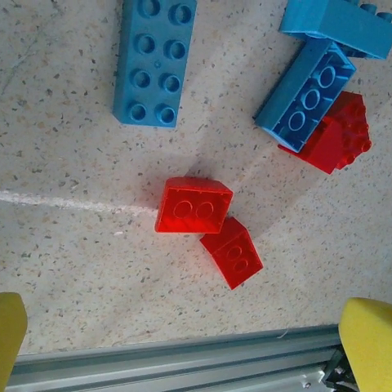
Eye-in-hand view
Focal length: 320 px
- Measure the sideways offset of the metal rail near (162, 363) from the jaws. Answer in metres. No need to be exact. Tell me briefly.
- My estimate is 0.02m to the left.
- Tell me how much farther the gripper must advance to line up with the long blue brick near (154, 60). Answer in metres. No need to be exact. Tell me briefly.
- I'd say 0.10m.
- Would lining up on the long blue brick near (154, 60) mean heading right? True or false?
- false
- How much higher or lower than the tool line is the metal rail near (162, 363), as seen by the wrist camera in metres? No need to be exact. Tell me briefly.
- Just 0.20m down.
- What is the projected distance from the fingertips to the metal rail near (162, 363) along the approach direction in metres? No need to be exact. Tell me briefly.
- Around 0.13m forward.
